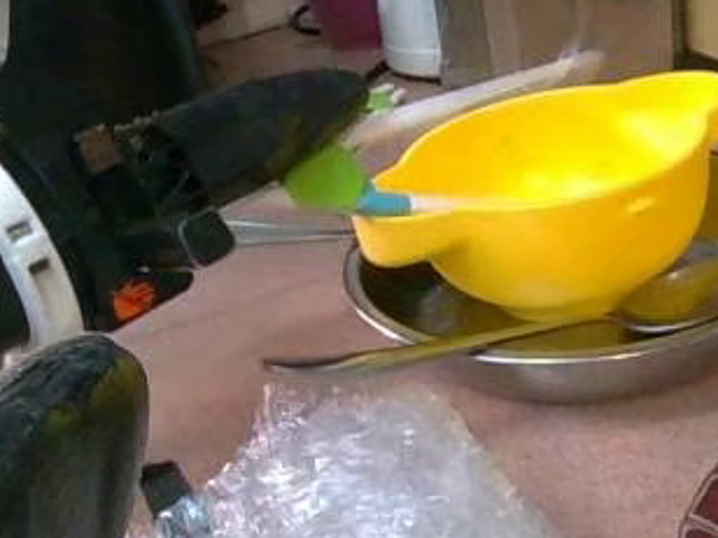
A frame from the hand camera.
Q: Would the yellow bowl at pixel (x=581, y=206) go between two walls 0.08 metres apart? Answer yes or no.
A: no
